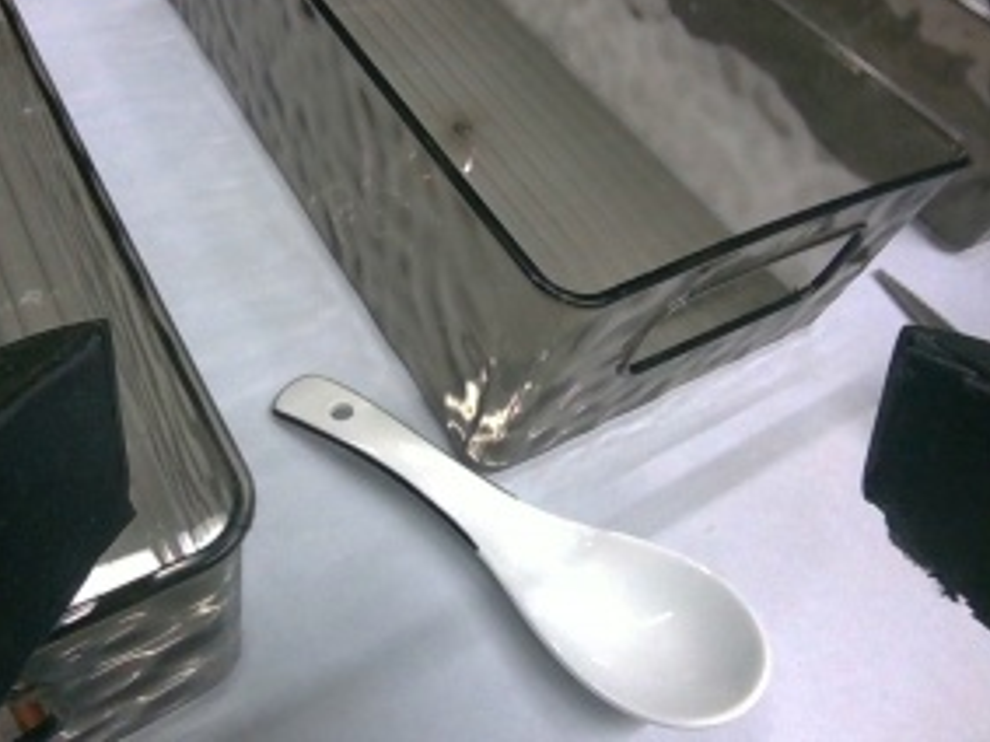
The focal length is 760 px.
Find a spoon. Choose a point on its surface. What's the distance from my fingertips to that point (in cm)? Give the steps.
Where the fingertips would meet: pixel (488, 373), depth ≈ 11.4 cm
Spoon: pixel (557, 572), depth ≈ 18.4 cm
Forward = object depth - fingertip depth = 18.4 - 11.4 = 7.0 cm
Right of the fingertips ≈ 2.3 cm
Down from the fingertips ≈ 5.3 cm
Distance = sqrt(forward^2 + right^2 + down^2) = sqrt(7.0^2 + 2.3^2 + 5.3^2) = 9.1 cm
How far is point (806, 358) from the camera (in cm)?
25.7
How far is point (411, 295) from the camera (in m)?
0.20
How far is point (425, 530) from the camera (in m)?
0.20
